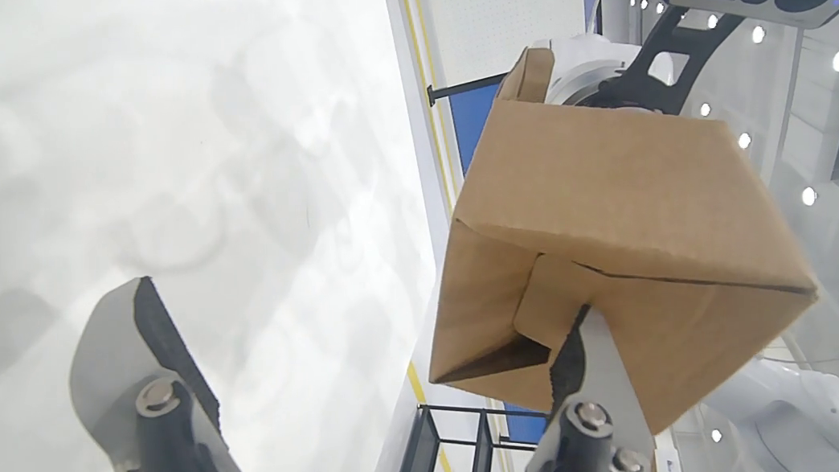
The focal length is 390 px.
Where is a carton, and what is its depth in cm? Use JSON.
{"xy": [611, 236], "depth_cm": 8.7}
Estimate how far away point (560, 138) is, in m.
0.113
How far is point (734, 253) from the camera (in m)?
0.082
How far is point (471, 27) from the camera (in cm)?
249.2
